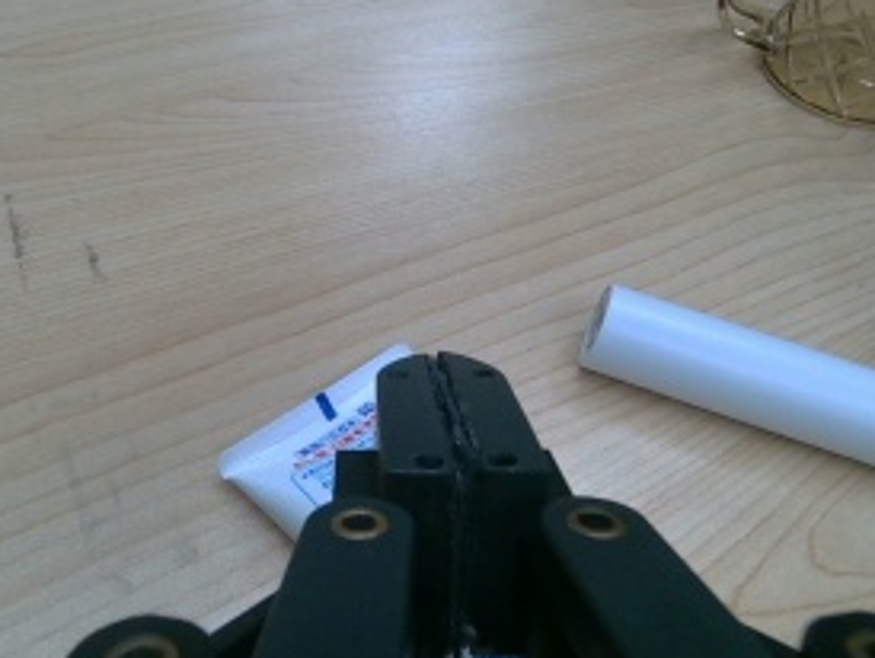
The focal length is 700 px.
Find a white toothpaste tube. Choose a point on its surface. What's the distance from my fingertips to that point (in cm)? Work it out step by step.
Where the fingertips would meet: pixel (423, 386), depth ≈ 11.2 cm
White toothpaste tube: pixel (777, 384), depth ≈ 18.3 cm
Ahead = object depth − fingertip depth = 18.3 − 11.2 = 7.1 cm
Right of the fingertips ≈ 10.0 cm
Down from the fingertips ≈ 0.1 cm
Straight-line distance = √(ahead² + right² + down²) = √(7.1² + 10.0² + 0.1²) = 12.3 cm
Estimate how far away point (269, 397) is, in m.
0.19
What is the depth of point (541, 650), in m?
0.07
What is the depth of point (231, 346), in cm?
20.2
